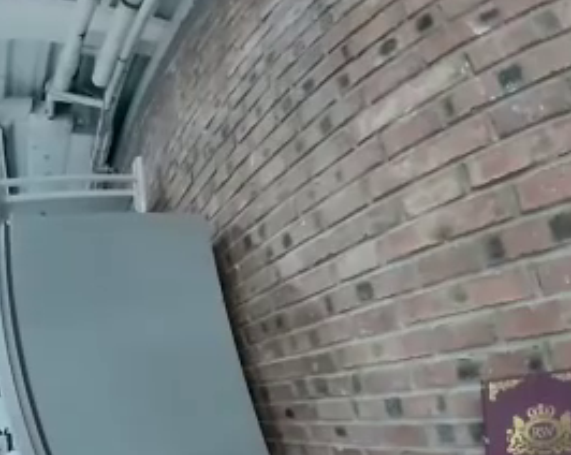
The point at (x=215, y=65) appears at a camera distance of 114.6 cm.
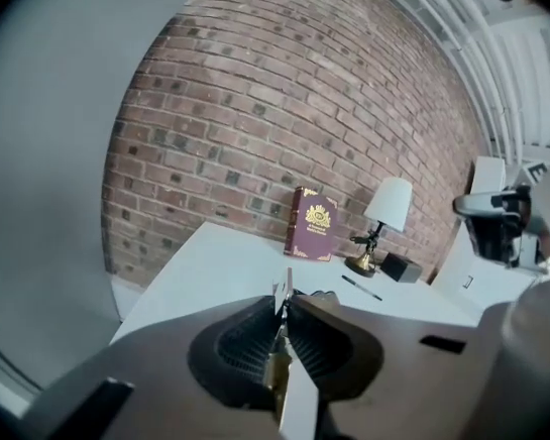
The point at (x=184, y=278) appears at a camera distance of 23.5 cm.
